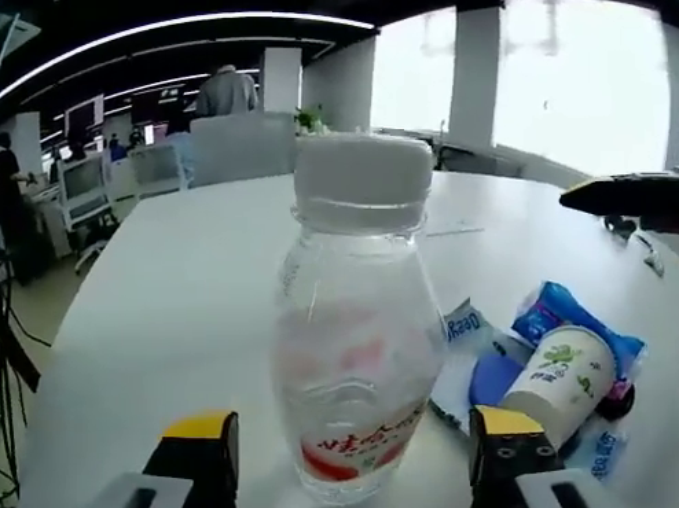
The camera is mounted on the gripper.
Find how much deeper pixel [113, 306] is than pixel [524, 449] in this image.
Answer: 21.6 cm
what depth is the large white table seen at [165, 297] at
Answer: 30.2 cm
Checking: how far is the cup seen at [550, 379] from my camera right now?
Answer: 12.5 cm
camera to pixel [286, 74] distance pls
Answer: 487.1 cm
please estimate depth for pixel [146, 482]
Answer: 4.6 cm
